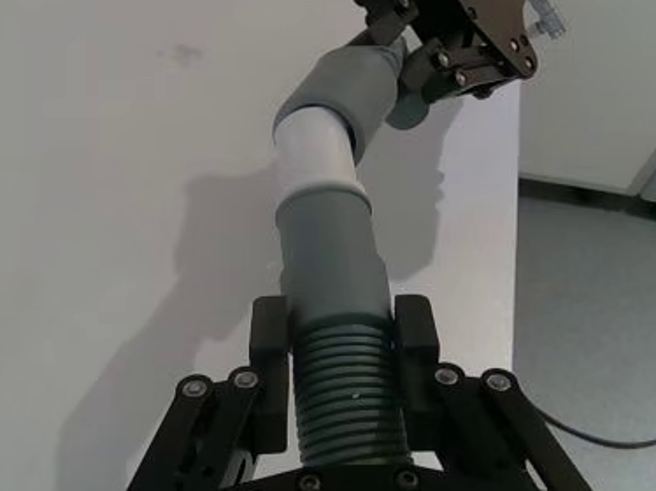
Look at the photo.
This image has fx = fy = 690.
the point at (309,93) distance to camera: 0.232m
the point at (51,400)-the point at (570,71) closer to camera: the point at (51,400)
camera range to the point at (248,155): 0.383m
camera range to the point at (614,283): 1.442m
the point at (604,358) range from camera: 1.308m
the point at (321,93) depth value: 0.231m
Distance (the point at (248,155), the point at (604,358)): 1.116m
